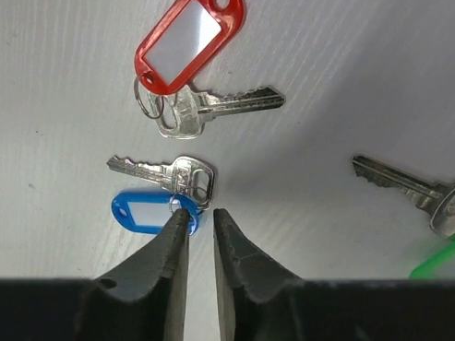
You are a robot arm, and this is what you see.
- Is the green-tagged key at (x=452, y=205)'s pixel x-coordinate greater than half the image width?
= yes
- Suppose the red-tagged key at (x=207, y=16) and the blue-tagged key at (x=143, y=212) traded spots. Would the red-tagged key at (x=207, y=16) then be farther from the camera than the blue-tagged key at (x=143, y=212)?
= yes
- If this photo were flipped upside down, would the red-tagged key at (x=207, y=16) appear above the blue-tagged key at (x=143, y=212)?
= no
- True or false: from the camera, it is false that the red-tagged key at (x=207, y=16) is left of the green-tagged key at (x=452, y=205)?
= false
